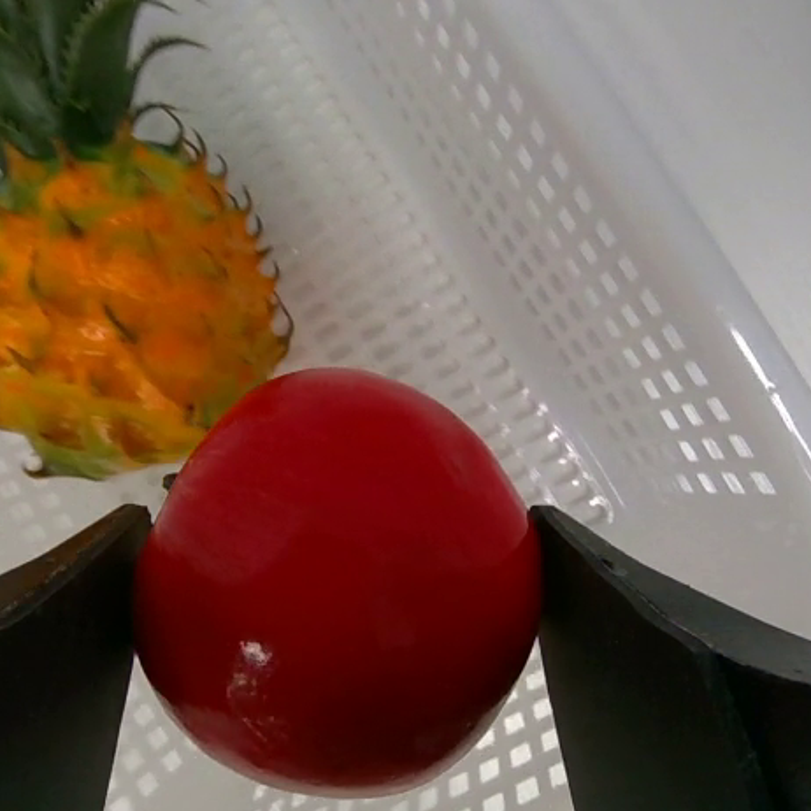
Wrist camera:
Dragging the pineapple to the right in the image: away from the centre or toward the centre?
Toward the centre

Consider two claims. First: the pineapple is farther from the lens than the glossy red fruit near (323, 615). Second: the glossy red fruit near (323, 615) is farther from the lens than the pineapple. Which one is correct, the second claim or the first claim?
The first claim

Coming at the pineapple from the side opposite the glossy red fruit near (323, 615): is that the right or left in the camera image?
Left

